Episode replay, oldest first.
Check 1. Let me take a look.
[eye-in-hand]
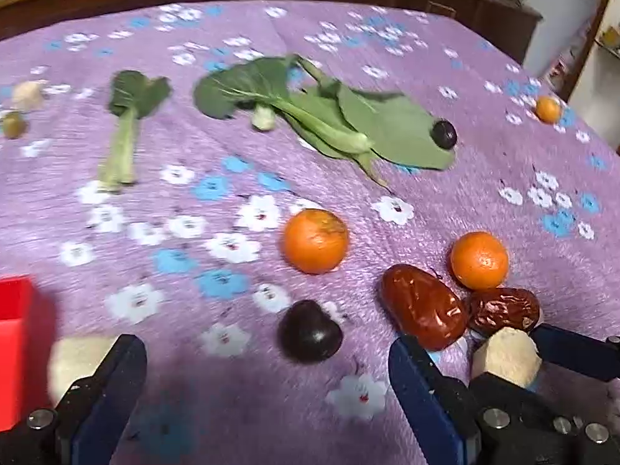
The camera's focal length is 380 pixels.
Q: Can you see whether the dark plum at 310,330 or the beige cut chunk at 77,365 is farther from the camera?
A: the dark plum
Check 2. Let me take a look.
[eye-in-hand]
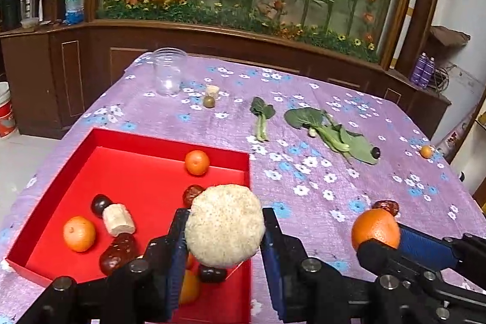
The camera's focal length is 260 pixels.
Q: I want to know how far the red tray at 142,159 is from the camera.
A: 0.359 m
